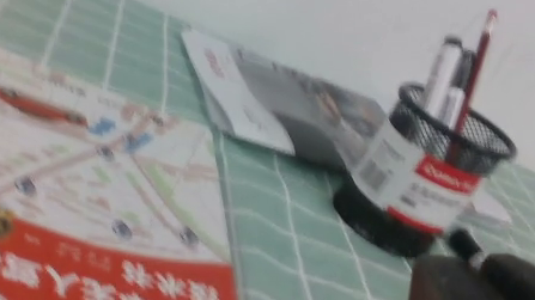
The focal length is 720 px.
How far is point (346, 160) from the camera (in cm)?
62.0
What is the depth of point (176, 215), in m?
0.401
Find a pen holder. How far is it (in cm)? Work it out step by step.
Position in the image: (417, 177)
Edge pixels: (381, 247), (452, 130)
Size in pixels = √((452 − 381)² + (247 − 130)²) = 137 px
Physical size ≈ 9.7 cm
Depth = focal length × physical size ÷ size in pixels = 720 × 9.7 ÷ 137 = 51.0 cm
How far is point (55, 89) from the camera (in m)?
0.468
